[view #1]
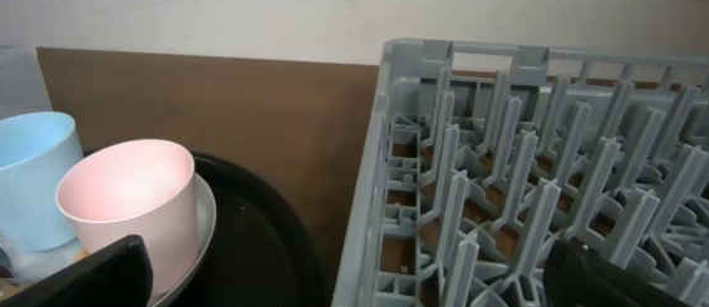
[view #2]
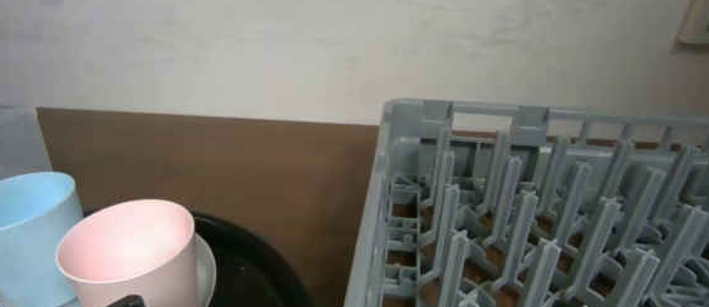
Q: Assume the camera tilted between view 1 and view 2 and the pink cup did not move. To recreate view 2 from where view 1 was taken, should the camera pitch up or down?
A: up
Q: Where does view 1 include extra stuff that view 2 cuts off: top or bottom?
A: bottom
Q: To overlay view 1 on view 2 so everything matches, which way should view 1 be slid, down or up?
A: down
